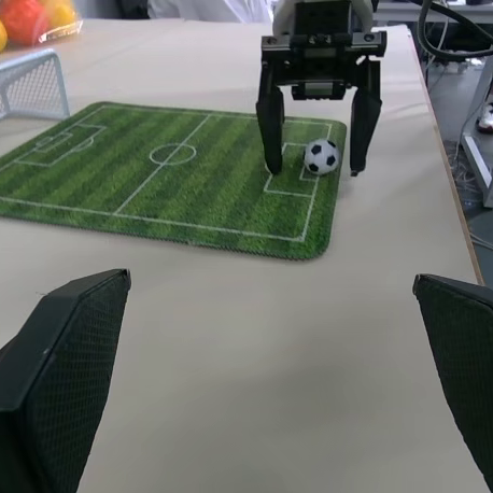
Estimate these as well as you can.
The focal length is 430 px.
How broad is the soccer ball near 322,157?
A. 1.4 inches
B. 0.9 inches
B. 0.9 inches
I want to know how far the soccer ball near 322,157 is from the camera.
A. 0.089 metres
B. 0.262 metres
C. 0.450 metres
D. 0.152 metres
B. 0.262 metres
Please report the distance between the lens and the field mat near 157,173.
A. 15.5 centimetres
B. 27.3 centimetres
B. 27.3 centimetres
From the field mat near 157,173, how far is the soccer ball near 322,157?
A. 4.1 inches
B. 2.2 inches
A. 4.1 inches
